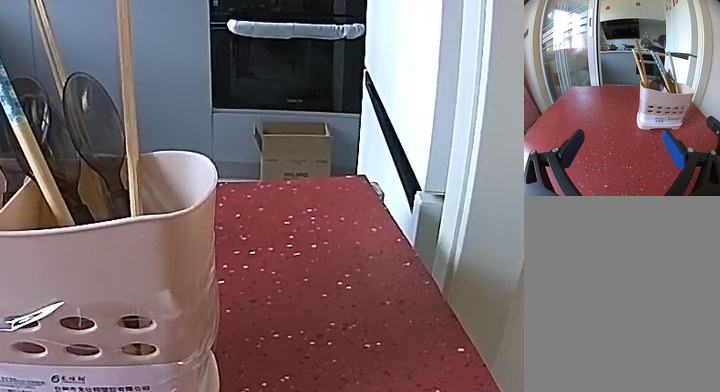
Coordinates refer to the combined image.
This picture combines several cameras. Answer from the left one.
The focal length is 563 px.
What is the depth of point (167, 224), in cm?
20.3
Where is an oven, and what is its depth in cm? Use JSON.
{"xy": [285, 55], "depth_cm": 184.5}
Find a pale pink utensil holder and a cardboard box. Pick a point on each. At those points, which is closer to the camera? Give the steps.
Pale pink utensil holder: at (54, 308), depth ≈ 21.9 cm
Cardboard box: at (293, 151), depth ≈ 181.9 cm
Depths: 21.9 < 181.9
Closer: pale pink utensil holder
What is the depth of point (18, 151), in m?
0.254
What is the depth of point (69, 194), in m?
0.254
